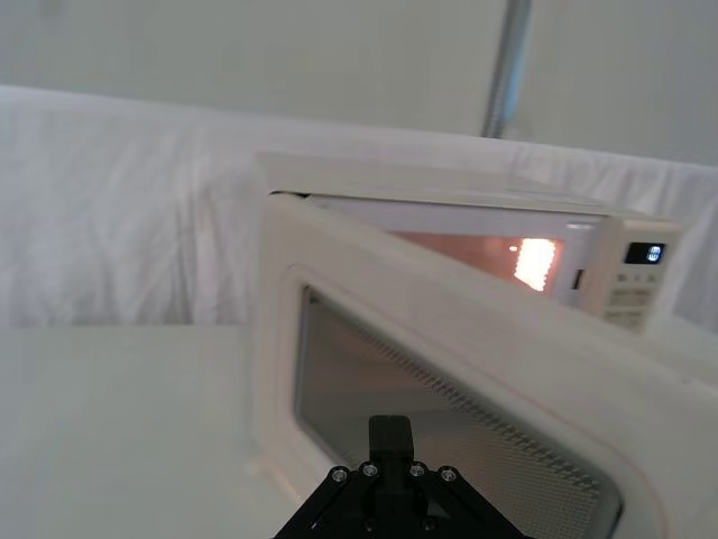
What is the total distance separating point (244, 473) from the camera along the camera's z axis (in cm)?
41.2

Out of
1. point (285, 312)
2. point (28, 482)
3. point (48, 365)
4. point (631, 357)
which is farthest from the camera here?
point (48, 365)

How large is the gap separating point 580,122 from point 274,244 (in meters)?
0.99

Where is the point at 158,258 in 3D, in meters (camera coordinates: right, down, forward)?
(-0.305, -0.017, 0.663)

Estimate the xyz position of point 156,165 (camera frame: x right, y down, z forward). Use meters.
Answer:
(-0.291, -0.147, 0.625)

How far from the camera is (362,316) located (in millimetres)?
275

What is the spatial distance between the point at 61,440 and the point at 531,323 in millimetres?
447

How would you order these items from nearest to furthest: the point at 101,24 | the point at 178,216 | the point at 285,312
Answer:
the point at 285,312 → the point at 178,216 → the point at 101,24

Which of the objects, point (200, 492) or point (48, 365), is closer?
point (200, 492)

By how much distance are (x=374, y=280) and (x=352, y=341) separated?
5.2 cm

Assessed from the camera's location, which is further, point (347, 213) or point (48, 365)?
point (48, 365)

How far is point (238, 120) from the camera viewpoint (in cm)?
64.7

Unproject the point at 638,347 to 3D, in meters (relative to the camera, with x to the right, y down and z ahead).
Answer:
(0.107, 0.030, 0.170)

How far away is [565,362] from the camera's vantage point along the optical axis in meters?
0.18

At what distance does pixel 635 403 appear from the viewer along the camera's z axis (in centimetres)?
16.3

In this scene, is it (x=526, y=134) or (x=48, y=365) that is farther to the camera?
(x=526, y=134)

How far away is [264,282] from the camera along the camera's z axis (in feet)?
1.20

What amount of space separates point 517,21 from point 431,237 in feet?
2.58

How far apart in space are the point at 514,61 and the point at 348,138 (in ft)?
1.66

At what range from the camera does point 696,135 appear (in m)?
1.14

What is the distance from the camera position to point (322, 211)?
0.32 m

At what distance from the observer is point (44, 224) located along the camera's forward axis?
0.61m

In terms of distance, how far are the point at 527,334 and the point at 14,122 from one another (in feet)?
2.22
